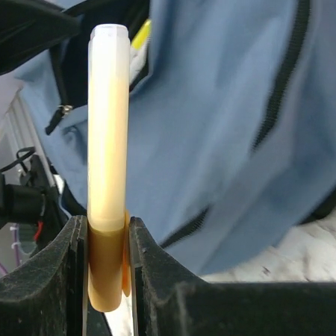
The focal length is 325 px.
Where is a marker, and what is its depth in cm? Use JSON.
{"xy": [108, 134], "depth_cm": 11.8}
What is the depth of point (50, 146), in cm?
37.9
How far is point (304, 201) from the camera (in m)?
0.22
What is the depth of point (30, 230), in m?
0.57
